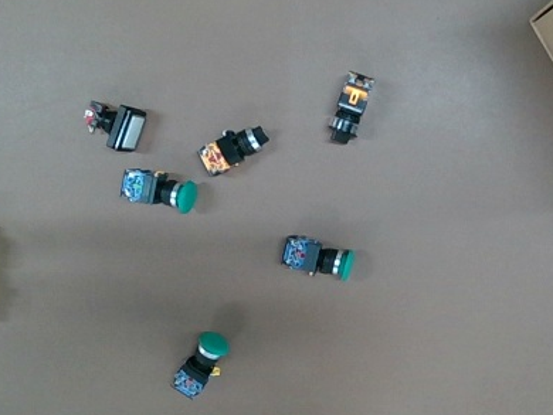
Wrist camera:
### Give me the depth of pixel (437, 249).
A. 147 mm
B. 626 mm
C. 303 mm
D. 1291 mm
B. 626 mm

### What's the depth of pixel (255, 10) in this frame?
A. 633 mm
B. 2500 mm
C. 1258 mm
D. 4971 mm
A. 633 mm

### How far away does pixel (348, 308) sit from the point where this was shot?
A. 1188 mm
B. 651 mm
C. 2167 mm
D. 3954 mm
B. 651 mm

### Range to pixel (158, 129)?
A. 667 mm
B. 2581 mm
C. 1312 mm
A. 667 mm

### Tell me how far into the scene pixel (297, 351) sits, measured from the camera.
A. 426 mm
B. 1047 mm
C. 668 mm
C. 668 mm

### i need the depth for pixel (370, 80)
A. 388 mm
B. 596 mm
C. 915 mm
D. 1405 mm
B. 596 mm

